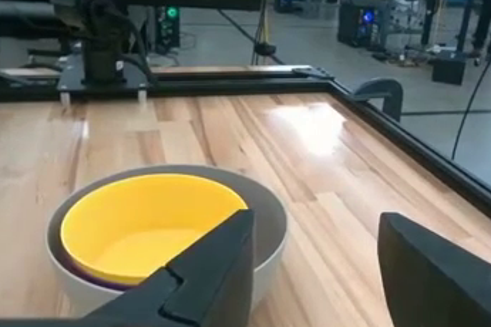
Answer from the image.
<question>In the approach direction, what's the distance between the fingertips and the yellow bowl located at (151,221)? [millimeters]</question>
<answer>223</answer>
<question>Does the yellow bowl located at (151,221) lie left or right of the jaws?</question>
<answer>left</answer>
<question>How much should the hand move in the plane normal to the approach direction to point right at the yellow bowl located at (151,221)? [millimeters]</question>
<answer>left: 114, down: 125</answer>
